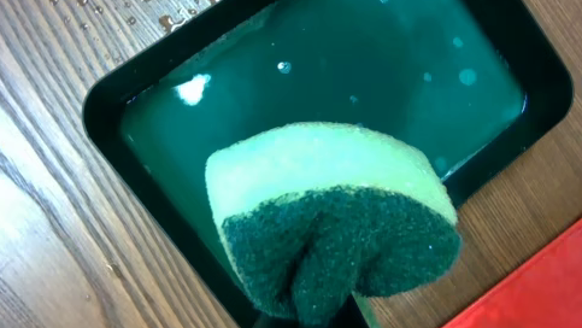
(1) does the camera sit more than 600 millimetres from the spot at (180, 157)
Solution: no
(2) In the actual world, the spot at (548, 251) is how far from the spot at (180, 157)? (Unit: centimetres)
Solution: Roughly 28.2 centimetres.
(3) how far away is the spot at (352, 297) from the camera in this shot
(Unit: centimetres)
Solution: I'd estimate 8.2 centimetres.
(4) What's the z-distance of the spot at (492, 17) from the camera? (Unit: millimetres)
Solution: Estimated at 273 millimetres.
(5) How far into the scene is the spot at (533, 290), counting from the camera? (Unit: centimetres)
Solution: Looks like 28.7 centimetres.
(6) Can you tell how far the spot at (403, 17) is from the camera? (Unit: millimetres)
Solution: 279 millimetres.
